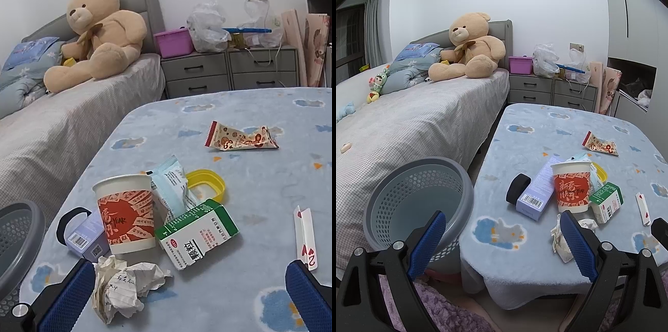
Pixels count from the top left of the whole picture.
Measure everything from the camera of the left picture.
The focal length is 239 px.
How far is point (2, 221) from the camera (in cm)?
41.5
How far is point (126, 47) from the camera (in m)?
1.241
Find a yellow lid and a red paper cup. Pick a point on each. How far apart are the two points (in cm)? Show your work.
Yellow lid: at (207, 180), depth ≈ 36.1 cm
Red paper cup: at (126, 214), depth ≈ 24.3 cm
Difference in the image plane ≈ 10.2 cm
Depth difference = 36.1 − 24.3 = 11.8 cm
Distance = √(difference in the image plane² + depth difference²) = √(10.2² + 11.8²) = 15.6 cm
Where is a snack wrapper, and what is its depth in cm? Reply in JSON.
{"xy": [241, 136], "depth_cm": 42.3}
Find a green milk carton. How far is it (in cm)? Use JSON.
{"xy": [198, 233], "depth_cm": 24.8}
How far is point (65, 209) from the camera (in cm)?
38.1
